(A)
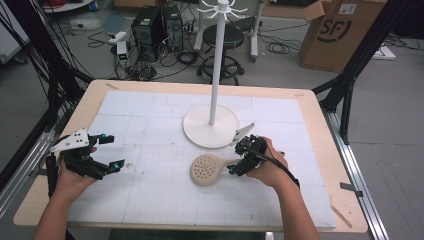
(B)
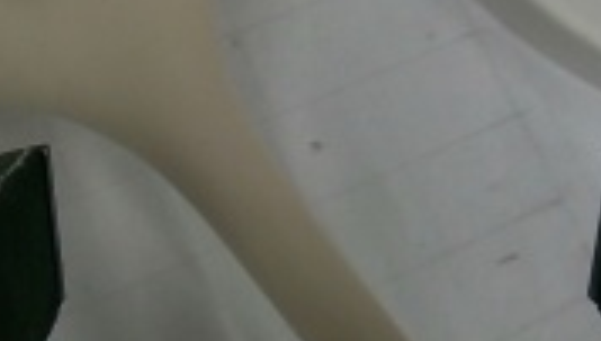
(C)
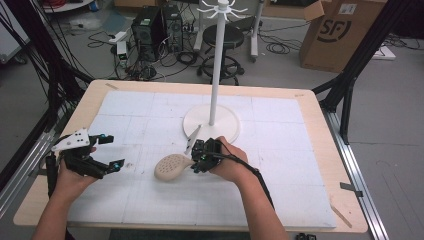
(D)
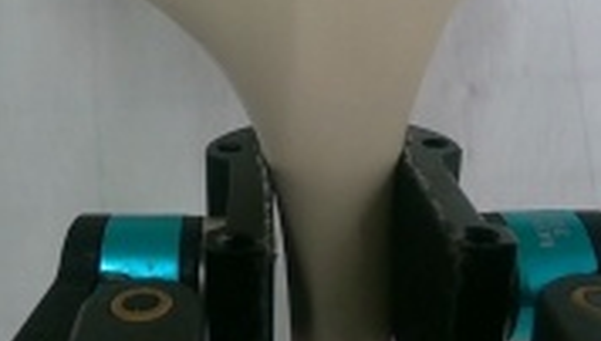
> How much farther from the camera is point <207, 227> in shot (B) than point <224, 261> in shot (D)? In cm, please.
7.3 cm
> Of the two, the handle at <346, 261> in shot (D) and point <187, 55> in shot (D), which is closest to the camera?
The handle at <346, 261> in shot (D)
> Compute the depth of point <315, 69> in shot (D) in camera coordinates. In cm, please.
8.8 cm
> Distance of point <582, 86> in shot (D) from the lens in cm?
15.0 cm
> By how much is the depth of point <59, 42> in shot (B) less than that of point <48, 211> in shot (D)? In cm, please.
3.3 cm
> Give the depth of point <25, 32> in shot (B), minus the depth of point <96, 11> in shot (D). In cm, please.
-4.0 cm
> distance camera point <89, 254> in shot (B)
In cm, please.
13.9 cm
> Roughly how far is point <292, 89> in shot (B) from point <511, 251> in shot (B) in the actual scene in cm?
5.5 cm
